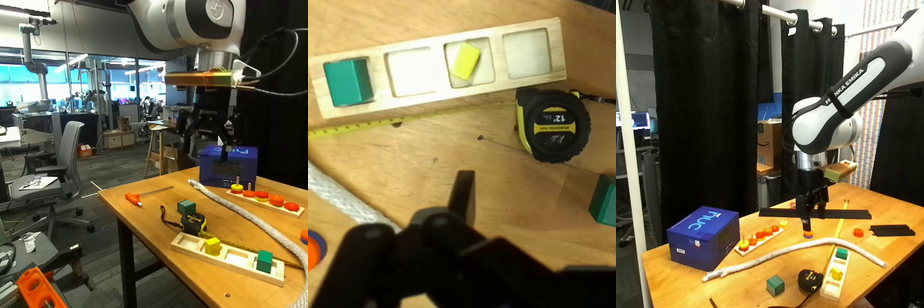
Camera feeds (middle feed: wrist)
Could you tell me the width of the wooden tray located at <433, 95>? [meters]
The estimated width of the wooden tray located at <433, 95> is 0.053 meters.
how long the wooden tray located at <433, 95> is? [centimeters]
At its longest, the wooden tray located at <433, 95> measures roughly 21.1 centimeters.
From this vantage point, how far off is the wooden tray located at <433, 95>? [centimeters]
In this image, the depth of the wooden tray located at <433, 95> is roughly 31.8 centimeters.
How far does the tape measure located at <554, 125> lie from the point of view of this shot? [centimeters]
The depth of the tape measure located at <554, 125> is 30.4 centimeters.
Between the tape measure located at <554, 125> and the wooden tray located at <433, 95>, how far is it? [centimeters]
The direct distance between the wooden tray located at <433, 95> and the tape measure located at <554, 125> works out to 10.5 centimeters.
